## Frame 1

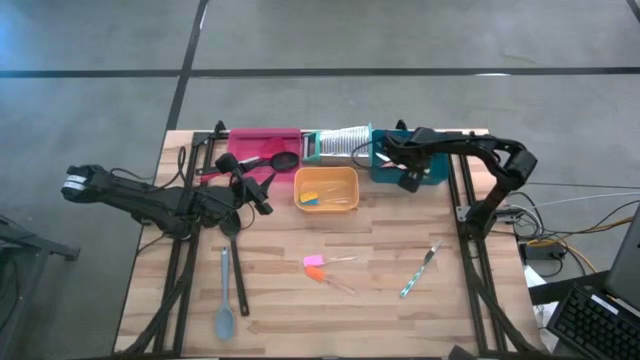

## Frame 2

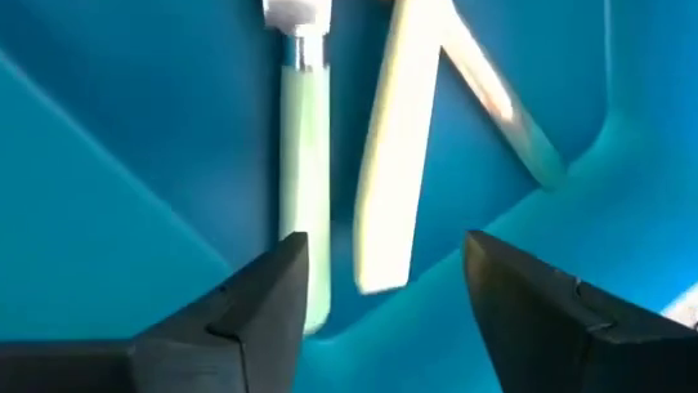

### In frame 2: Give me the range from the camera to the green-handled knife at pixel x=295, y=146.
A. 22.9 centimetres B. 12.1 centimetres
B

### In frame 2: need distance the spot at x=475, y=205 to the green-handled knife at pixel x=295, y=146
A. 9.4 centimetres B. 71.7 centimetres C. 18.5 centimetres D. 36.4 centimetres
A

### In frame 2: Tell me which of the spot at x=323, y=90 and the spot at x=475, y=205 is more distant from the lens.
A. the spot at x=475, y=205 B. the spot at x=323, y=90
A

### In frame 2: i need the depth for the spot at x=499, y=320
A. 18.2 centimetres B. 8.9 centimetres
B

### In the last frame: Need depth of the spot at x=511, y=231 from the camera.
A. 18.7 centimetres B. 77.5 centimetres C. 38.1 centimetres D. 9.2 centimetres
A

